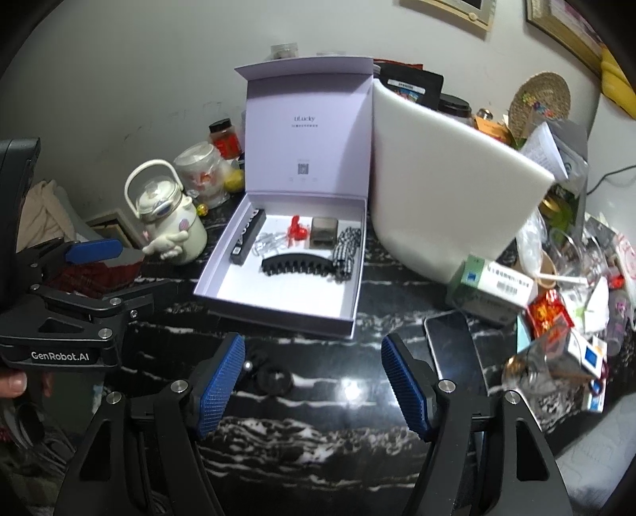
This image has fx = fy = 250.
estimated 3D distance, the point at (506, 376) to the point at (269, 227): 47.7 centimeters
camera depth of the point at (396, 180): 31.3 centimeters
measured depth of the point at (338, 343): 32.0 centimeters
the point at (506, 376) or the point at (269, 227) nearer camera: the point at (506, 376)
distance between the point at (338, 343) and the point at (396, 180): 23.9 centimeters
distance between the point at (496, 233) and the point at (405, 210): 13.5 centimeters
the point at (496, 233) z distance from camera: 23.4 centimeters
